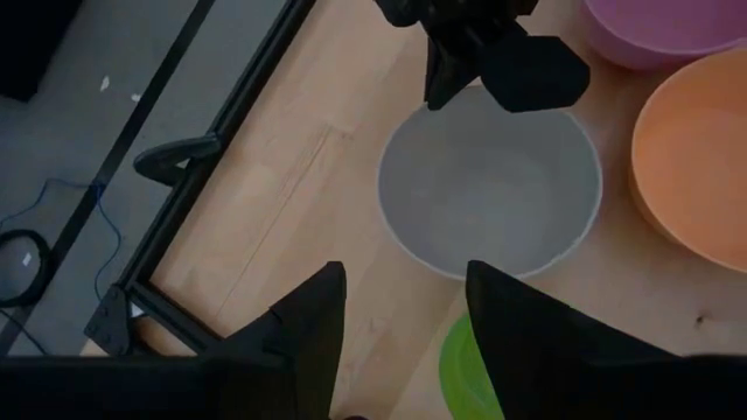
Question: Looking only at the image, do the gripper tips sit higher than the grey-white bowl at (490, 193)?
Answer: No

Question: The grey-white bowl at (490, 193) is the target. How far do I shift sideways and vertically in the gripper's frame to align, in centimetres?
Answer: Right by 10.0 centimetres / down by 5.1 centimetres

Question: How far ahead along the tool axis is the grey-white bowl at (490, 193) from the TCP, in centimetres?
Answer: 25.6 centimetres

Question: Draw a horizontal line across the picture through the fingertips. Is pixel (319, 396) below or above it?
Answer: Below

